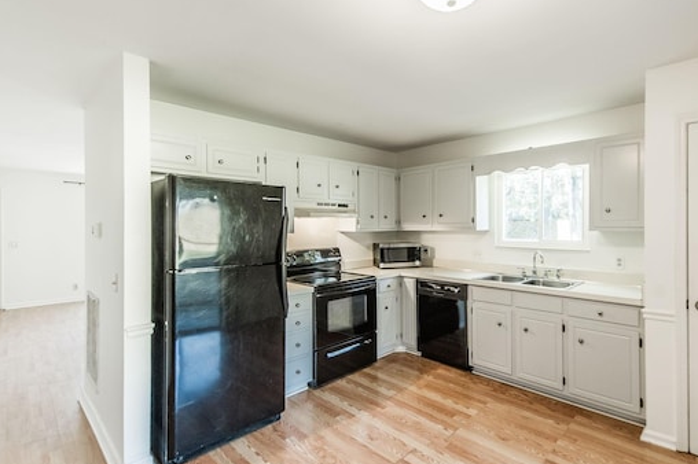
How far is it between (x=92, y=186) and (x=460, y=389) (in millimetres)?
3459

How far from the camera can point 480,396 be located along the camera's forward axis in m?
2.97

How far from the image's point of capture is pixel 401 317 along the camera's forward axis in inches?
159

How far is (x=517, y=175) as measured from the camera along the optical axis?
149 inches

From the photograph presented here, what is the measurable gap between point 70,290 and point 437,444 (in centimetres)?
765

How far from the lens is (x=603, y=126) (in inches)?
119

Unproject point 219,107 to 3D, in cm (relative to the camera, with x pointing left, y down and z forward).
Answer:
(109, -107, 319)

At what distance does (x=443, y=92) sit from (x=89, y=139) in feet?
9.41

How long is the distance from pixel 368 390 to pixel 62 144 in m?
4.61

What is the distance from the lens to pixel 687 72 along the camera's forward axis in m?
2.04

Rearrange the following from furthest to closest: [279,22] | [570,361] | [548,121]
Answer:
[548,121], [570,361], [279,22]

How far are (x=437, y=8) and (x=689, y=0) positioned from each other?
124 centimetres

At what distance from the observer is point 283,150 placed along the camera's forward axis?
370 centimetres

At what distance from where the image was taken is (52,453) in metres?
2.56

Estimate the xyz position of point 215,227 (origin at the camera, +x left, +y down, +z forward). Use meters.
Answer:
(0.84, -0.03, 2.39)

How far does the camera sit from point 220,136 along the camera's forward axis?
10.9 feet

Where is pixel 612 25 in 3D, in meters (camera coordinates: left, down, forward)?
(-1.36, -1.07, 1.70)

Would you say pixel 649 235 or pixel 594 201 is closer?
pixel 649 235

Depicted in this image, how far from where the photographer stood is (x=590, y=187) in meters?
2.88

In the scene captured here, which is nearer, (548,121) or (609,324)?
(609,324)

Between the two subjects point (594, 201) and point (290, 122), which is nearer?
point (594, 201)

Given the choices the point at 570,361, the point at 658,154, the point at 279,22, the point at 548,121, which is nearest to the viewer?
the point at 279,22

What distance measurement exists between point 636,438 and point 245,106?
12.7 feet
